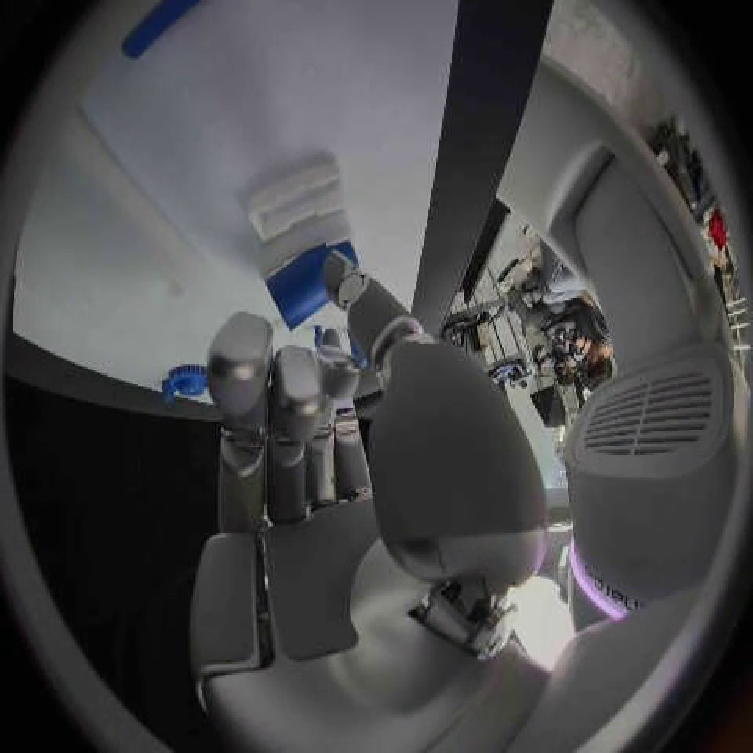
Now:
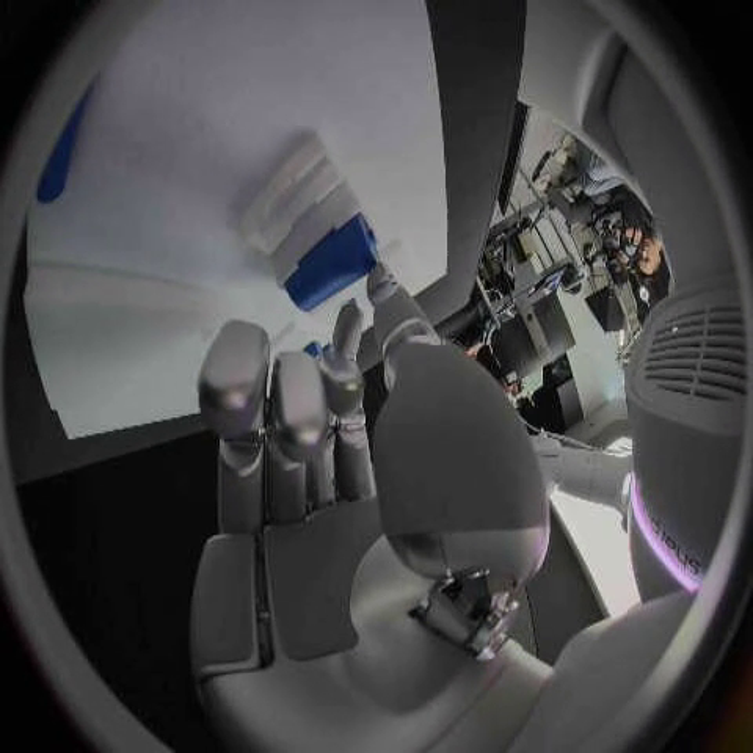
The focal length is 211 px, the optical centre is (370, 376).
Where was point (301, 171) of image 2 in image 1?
[315, 183]
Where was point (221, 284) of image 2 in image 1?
[211, 252]
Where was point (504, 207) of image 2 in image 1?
[468, 298]
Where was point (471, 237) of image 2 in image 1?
[435, 303]
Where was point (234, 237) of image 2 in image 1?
[239, 212]
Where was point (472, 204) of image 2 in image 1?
[441, 274]
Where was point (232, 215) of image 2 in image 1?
[246, 191]
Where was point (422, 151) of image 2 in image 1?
[410, 211]
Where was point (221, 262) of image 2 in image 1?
[219, 230]
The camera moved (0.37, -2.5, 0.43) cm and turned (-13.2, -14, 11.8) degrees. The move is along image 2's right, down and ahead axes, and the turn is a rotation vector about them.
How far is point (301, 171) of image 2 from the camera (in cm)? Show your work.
Match in image 1: (315, 183)
Lens distortion: too large to triangulate
Depth ≈ 8.0 cm
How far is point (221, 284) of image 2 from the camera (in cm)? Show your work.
Match in image 1: (211, 252)
Lens distortion: too large to triangulate
Depth ≈ 11.8 cm
